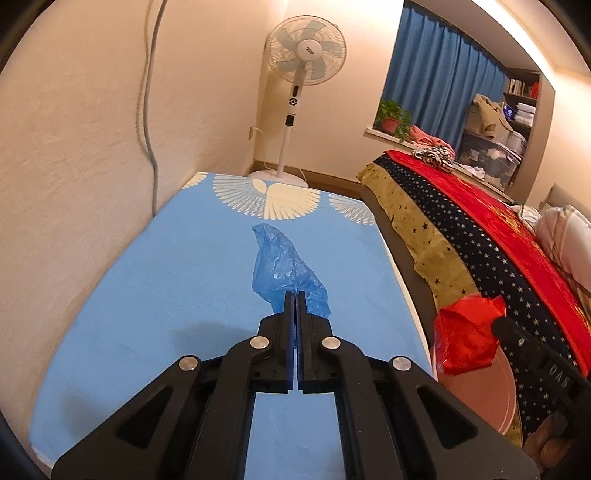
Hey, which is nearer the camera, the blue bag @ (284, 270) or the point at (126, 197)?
blue bag @ (284, 270)

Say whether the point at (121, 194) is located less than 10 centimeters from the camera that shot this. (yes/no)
No

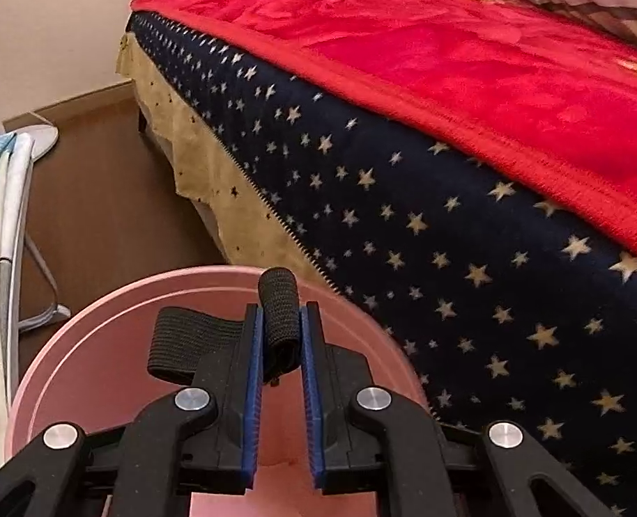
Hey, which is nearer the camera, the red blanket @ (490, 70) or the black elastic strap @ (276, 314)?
black elastic strap

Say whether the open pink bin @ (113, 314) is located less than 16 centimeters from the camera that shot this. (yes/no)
No

